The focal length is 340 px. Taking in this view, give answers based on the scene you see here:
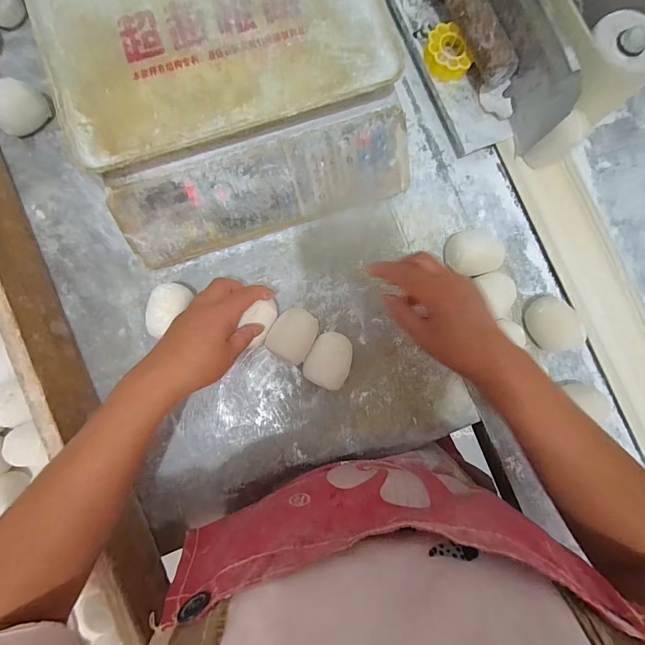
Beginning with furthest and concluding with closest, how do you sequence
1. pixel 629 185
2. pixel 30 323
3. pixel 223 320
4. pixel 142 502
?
pixel 629 185, pixel 142 502, pixel 30 323, pixel 223 320

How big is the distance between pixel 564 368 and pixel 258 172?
43.1 cm

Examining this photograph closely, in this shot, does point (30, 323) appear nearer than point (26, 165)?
Yes

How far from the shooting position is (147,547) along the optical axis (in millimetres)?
388

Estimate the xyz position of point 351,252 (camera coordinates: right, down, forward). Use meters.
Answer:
(0.035, -0.086, 0.421)

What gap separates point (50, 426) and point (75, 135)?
0.281 metres

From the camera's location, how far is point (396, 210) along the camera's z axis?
0.427m

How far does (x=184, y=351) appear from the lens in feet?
0.994

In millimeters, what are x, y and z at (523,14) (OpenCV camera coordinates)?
(217, -334, 370)

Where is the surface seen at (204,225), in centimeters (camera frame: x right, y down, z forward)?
(-13.5, -11.1, 39.1)

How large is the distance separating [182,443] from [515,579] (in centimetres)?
34.7

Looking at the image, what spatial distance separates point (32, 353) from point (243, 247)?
242mm

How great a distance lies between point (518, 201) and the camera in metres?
0.435

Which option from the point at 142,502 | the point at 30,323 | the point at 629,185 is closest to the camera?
the point at 30,323

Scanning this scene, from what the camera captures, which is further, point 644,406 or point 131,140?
point 644,406

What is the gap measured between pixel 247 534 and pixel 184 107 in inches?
15.14

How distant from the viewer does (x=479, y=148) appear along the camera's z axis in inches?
16.86

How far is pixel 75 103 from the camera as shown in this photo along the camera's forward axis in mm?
333

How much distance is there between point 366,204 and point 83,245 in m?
0.352

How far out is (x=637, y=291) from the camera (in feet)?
1.392

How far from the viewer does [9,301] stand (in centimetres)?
34.1

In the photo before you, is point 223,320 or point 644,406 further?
point 644,406

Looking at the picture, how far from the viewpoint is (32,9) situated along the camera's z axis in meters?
0.335
